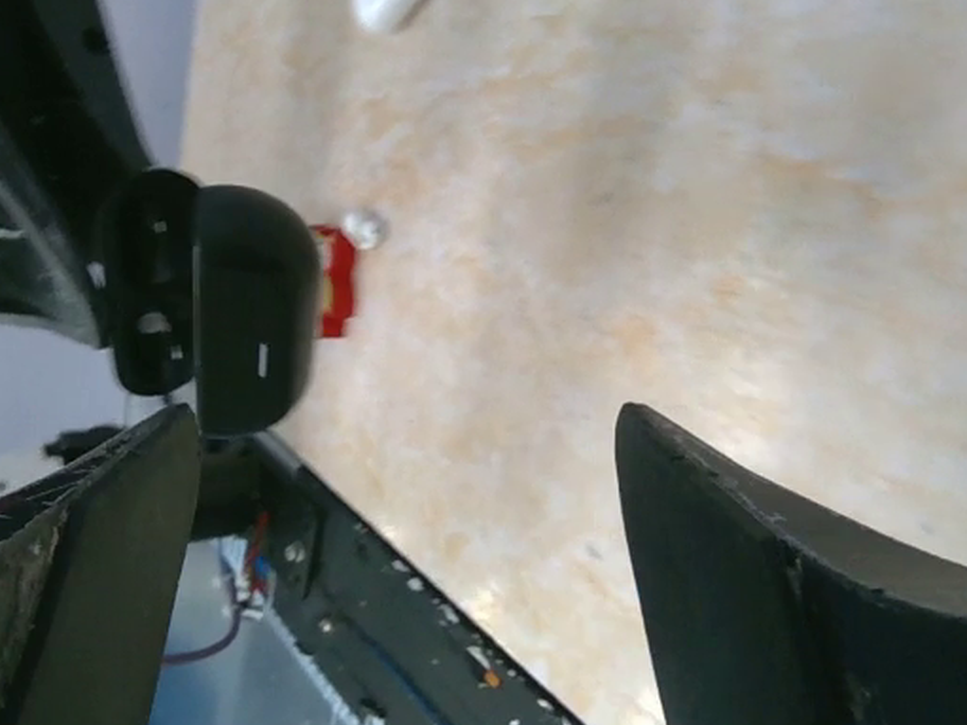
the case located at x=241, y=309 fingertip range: 4.5 cm
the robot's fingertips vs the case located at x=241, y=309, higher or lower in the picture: lower
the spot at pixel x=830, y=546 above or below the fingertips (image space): below
